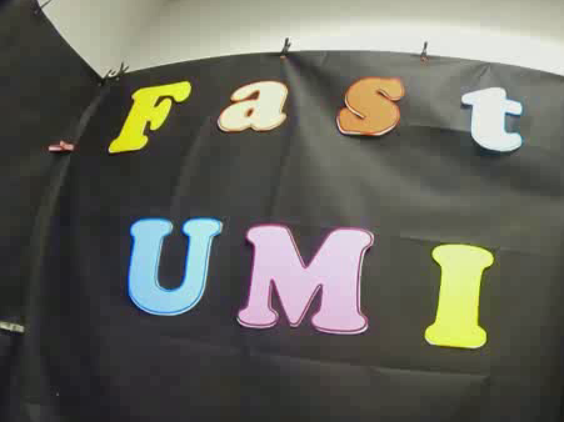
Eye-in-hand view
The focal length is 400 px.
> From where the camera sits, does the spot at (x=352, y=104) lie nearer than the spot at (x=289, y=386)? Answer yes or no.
no
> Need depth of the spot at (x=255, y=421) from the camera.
1009 mm
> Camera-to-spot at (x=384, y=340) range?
965 mm
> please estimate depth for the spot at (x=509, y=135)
1049 mm
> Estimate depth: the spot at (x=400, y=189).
1086 mm
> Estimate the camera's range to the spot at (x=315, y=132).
1223 mm
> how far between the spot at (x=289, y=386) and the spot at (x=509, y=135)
1042 mm
